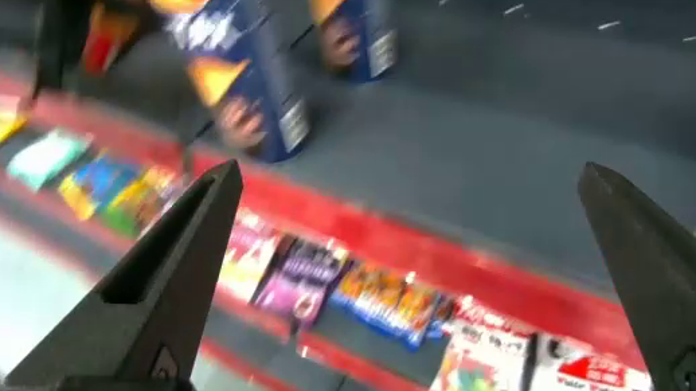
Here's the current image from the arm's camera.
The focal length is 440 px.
**Going by depth from the camera, is the spot at pixel (50,311) the nearer one relative to the spot at pixel (234,31)? (yes/no)**
no

**Camera distance of the spot at pixel (575,251)?**
approximately 11.2 in

**For the log: distance between the spot at pixel (575,251) and the spot at pixel (320,388)?**
approximately 35.4 in

**Is the spot at pixel (261,118) in excess of 20 in from the lens? (yes/no)**
no

**Which has the larger depth value, the spot at pixel (429,40) or the spot at pixel (589,319)?**
the spot at pixel (429,40)

**i need the depth for the spot at pixel (320,388)**
approximately 41.4 in

